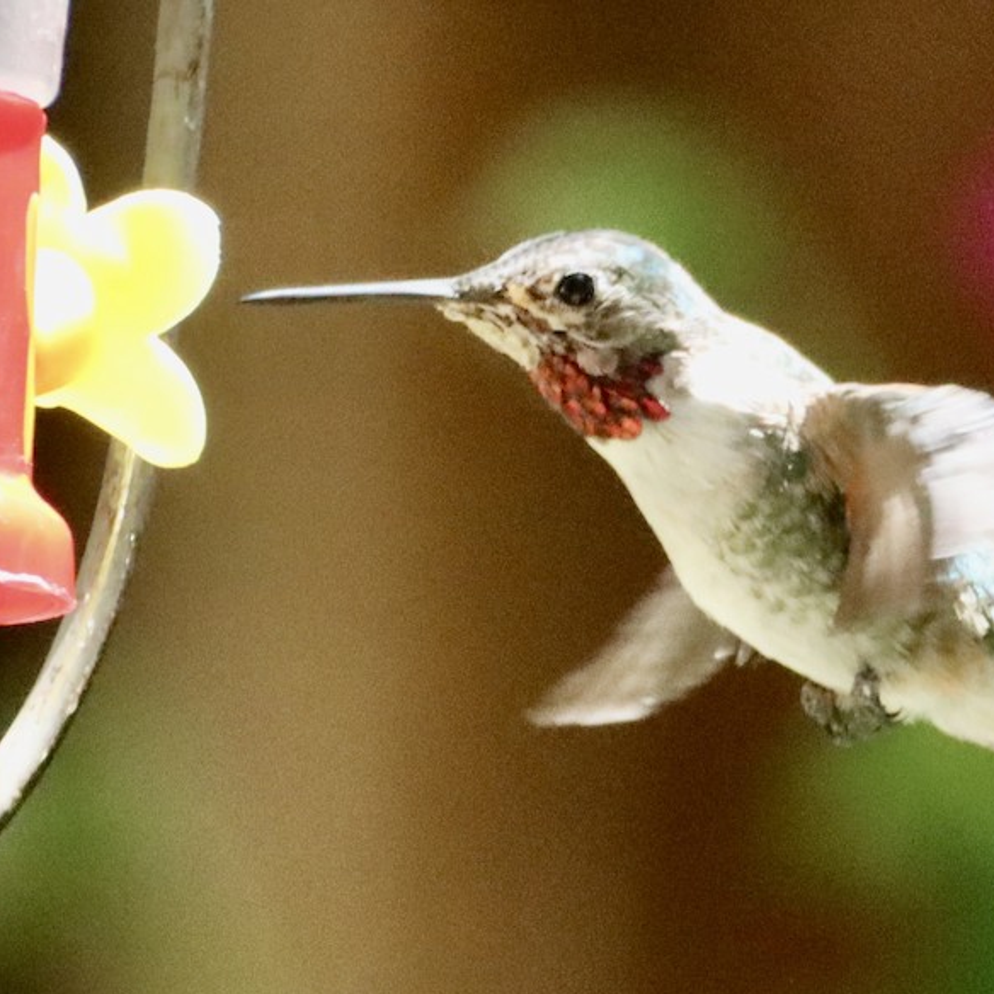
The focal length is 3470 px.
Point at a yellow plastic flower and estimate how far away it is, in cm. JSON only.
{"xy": [118, 308], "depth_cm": 26.4}
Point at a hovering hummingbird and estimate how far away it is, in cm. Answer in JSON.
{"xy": [824, 533], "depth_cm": 27.9}
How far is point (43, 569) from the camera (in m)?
0.24
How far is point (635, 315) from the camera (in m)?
0.27
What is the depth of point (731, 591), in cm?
27.8
